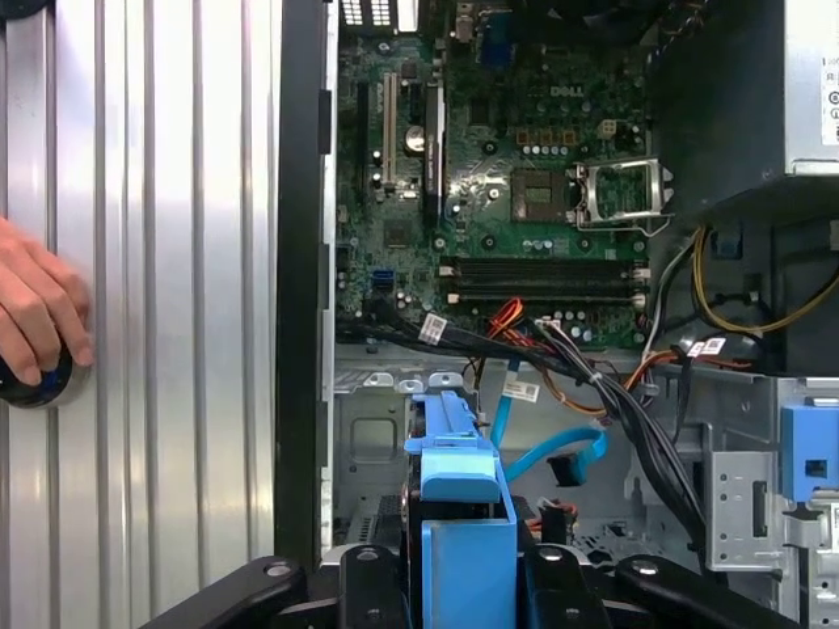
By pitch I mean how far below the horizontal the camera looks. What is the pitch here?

88°

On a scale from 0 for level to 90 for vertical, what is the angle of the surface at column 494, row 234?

3°

